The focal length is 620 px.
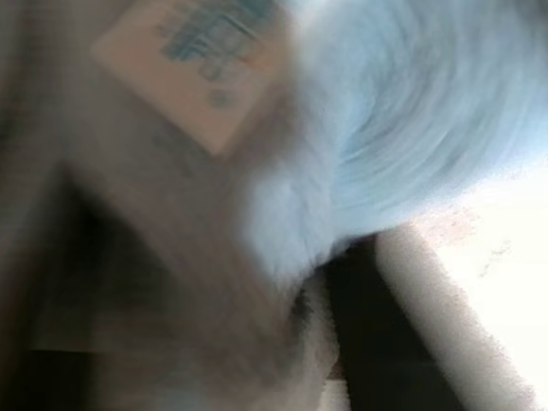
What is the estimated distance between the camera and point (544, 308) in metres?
0.15

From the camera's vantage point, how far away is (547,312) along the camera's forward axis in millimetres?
153

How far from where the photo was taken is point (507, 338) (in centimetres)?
15.4

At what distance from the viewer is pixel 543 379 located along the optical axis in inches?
6.23

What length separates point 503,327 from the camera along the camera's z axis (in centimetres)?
15.3

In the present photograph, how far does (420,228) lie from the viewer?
0.14 m
